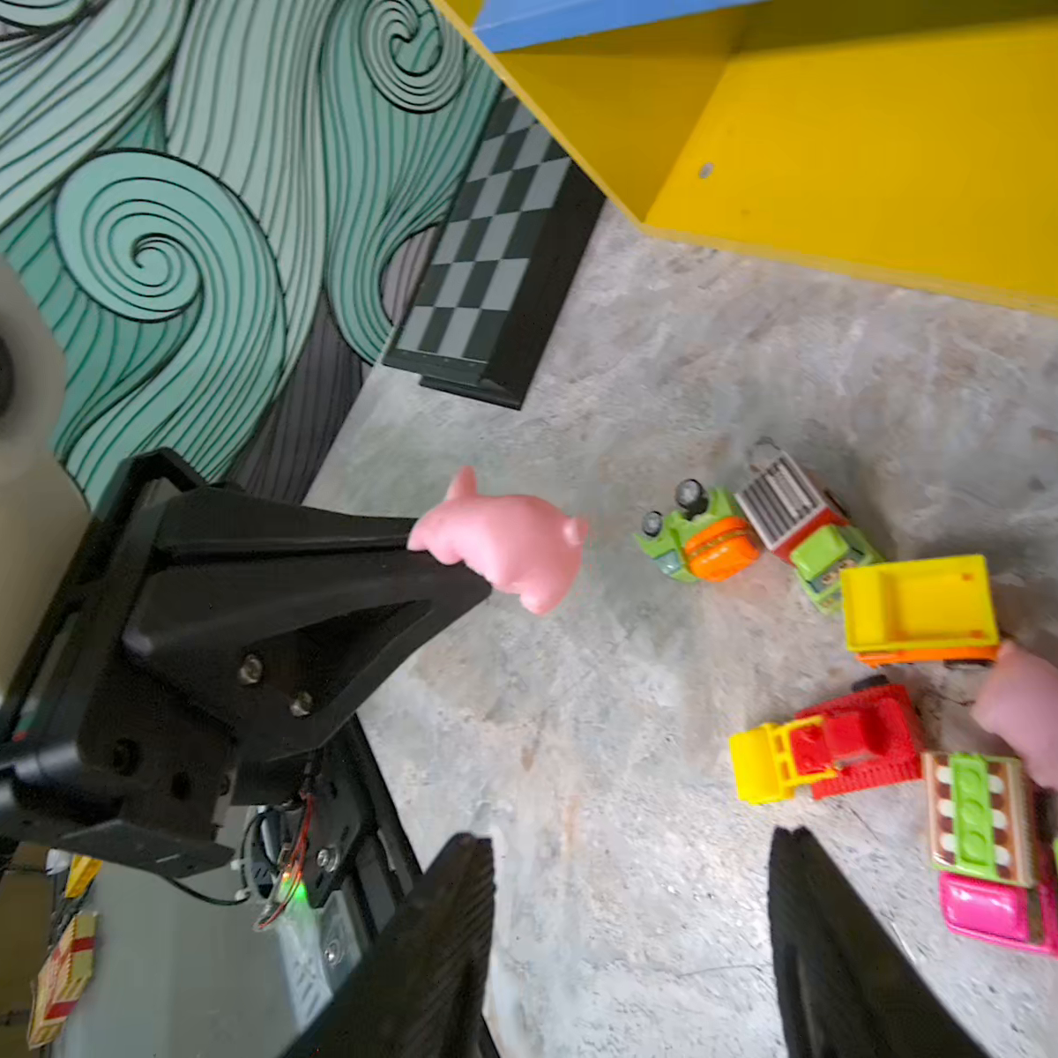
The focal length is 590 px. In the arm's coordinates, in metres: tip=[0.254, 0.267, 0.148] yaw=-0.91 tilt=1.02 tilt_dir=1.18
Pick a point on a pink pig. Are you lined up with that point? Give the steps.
Pink pig: at (512, 538)
Spot straight below the gripper: (894, 817)
Error right in the image ≈ -0.046 m
Error up in the image ≈ 0.065 m
Image right, in the arm's axes = (cos(yaw), sin(yaw)) = (cos(-0.91), sin(-0.91)) = (0.614, -0.790)
Image up, in the arm's axes = (-sin(yaw), cos(yaw)) = (0.790, 0.614)
Move = error right × image right + error up × image up = -0.046 × (0.614, -0.790) + 0.065 × (0.790, 0.614) = (0.023, 0.076) m
Target = tip + move = (0.254, 0.267) + (0.023, 0.076) = (0.277, 0.343) m
Distance to move = √(0.023² + 0.076²) = 0.079 m
Lined up (within 0.02 m)? 0.079 ≥ 0.02, so no
